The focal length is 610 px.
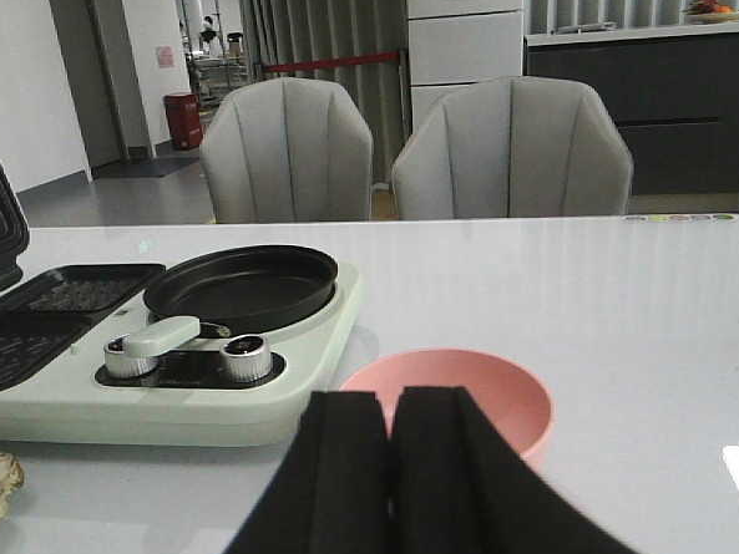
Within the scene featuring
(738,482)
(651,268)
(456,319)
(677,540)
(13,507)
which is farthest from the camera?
(651,268)

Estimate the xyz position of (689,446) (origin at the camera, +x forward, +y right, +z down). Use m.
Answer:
(0.401, 0.208, 0.110)

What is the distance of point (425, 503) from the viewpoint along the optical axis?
8.5cm

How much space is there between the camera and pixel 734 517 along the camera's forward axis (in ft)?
1.128

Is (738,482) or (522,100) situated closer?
(738,482)

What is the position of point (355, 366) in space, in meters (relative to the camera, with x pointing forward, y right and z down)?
(0.527, -0.012, 0.077)

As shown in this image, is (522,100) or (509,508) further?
(522,100)

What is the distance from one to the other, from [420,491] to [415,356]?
33.8cm

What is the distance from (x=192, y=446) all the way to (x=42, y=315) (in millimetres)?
223

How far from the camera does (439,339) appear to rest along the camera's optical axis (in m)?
0.564

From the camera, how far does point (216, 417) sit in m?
0.389

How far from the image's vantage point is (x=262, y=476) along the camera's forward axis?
40.8cm

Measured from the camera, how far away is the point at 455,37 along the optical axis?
3103mm

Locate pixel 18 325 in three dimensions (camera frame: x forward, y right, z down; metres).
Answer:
(0.527, -0.297, 0.041)

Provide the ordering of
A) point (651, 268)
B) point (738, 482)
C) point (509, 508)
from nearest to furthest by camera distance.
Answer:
point (509, 508) < point (738, 482) < point (651, 268)

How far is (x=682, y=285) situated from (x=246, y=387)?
0.471 metres

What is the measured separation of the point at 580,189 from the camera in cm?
123.3

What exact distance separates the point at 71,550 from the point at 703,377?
1.478 feet

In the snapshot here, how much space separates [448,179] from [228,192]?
0.717m

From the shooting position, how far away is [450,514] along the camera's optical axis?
83 mm

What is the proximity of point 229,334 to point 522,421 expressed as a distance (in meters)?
0.221

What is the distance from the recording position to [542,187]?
129.4cm

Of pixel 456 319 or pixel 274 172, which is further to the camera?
pixel 274 172
